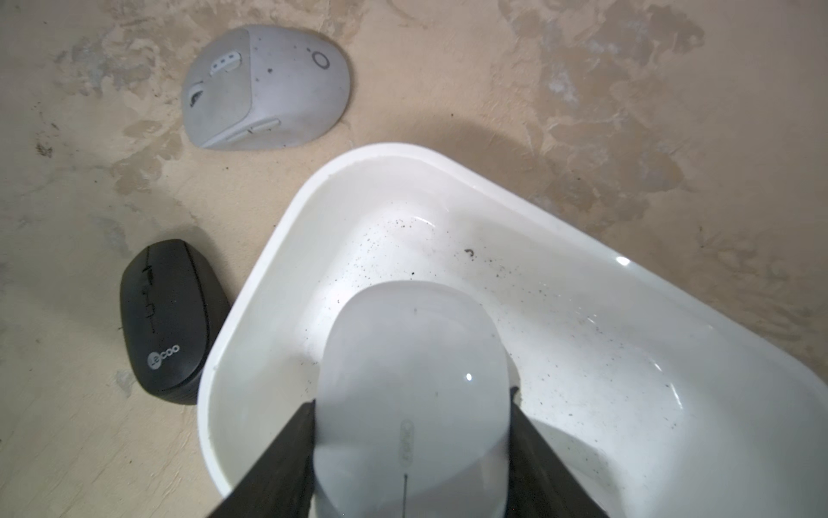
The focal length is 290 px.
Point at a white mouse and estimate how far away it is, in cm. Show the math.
Position in the image: (265, 90)
Endpoints: (182, 87), (349, 87)
Size in pixels = 349 - 182 = 167 px
Real size ≈ 10.3 cm
Depth = focal length * real size / size in pixels = 290 * 10.3 / 167 = 17.9 cm
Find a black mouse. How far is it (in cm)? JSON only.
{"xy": [174, 299], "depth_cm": 17.3}
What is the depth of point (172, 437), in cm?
19.6
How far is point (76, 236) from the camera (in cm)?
20.9
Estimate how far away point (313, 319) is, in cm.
19.0
